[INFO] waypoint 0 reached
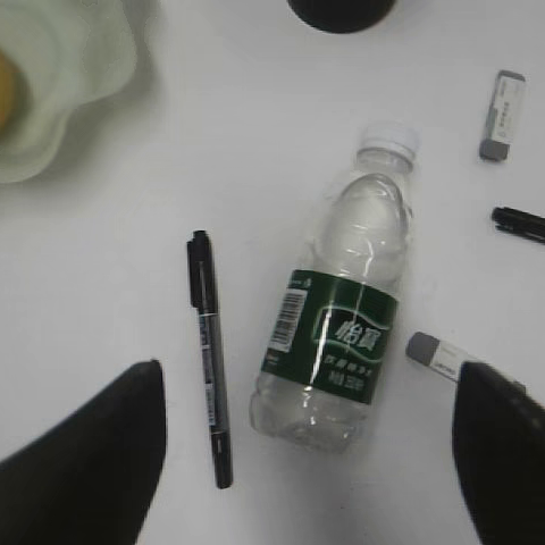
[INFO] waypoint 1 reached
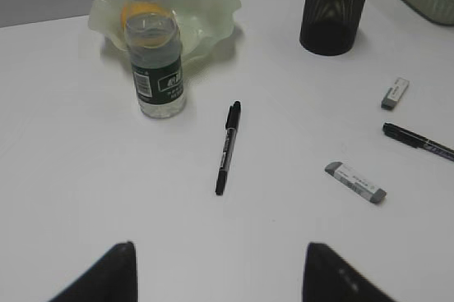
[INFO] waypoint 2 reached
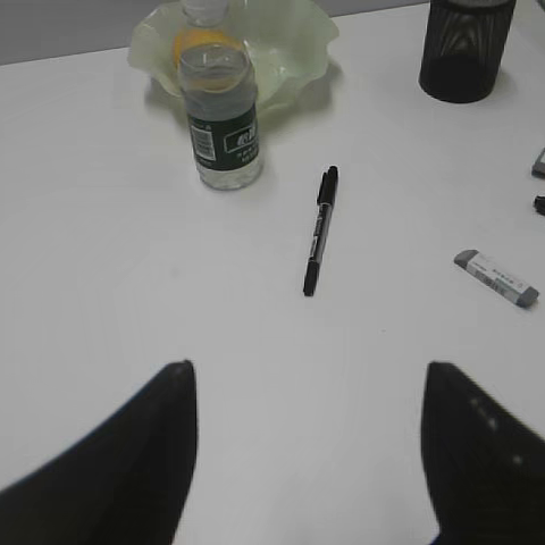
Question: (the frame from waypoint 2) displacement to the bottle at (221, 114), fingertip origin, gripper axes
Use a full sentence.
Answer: The hand-frame displacement from the fingertips to the bottle at (221, 114) is 0.063 m left, 0.020 m up and 0.350 m forward.

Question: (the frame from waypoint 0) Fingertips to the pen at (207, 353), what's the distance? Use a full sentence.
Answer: The Euclidean distance from the gripper fingertips to the pen at (207, 353) is 0.193 m.

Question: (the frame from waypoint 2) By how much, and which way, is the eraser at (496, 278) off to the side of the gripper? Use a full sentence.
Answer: Lining my fingers up with the eraser at (496, 278) takes a sideways move of 0.145 m right.

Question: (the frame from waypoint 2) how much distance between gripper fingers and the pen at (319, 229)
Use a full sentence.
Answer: The distance from the fingertips to the pen at (319, 229) is 0.340 m.

